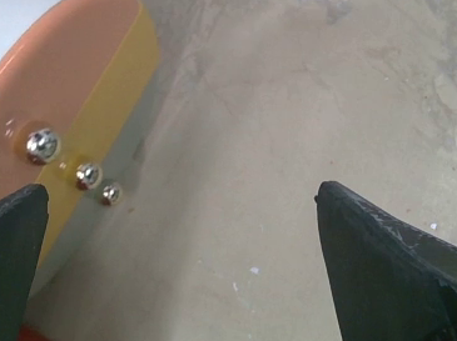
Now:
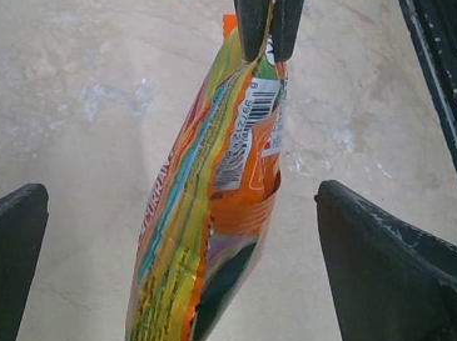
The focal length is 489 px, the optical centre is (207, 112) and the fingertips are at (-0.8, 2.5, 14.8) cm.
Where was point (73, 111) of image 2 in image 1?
out of view
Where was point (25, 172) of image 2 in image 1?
[237, 20]
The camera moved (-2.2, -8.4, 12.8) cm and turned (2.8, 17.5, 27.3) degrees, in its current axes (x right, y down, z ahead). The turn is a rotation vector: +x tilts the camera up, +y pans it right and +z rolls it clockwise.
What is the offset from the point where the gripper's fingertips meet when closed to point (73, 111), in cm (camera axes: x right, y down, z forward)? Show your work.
Match in image 1: out of view, so can't triangulate
Depth ≈ 37.9 cm
Right of the camera = (x − centre x) × depth / focal length = (73 − 207) × 37.9 / 489 = -10.4 cm
Down from the camera = (y − centre y) × depth / focal length = (111 − 112) × 37.9 / 489 = -0.1 cm
Offset = (right, down, depth) − fingertips = (-10.4, -0.1, 37.9) − (-0.8, 2.5, 14.8) = (-9.6, -2.6, 23.1) cm
Between the fingers? no
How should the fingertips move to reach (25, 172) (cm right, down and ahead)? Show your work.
Match in image 1: (237, 20)
Lens distortion: small
Without the rotation = (237, 20) rotated by (-2.8, -17.5, -27.3) degrees = (49, 73)
Disparity in y = 73 − 172 = -99 px
Pixels from centre = 73 − 112 = -39 px
Depth = (focal length × move down − pixels from centre × move ahead) / disparity = (489 × (-8.4) − (-39) × 12.8) / (-99) = (-4107.6 − (-499.2)) / (-99) = -3608.4 / (-99) = 36.4 cm
Right of the camera = (x − centre x) × depth / focal length = (25 − 207) × 36.4 / 489 = -13.5 cm
Down from the camera = (y − centre y) × depth / focal length = (172 − 112) × 36.4 / 489 = 4.5 cm
Offset = (right, down, depth) − fingertips = (-13.5, 4.5, 36.4) − (-0.8, 2.5, 14.8) = (-12.7, 2.0, 21.6) cm
Between the fingers? no
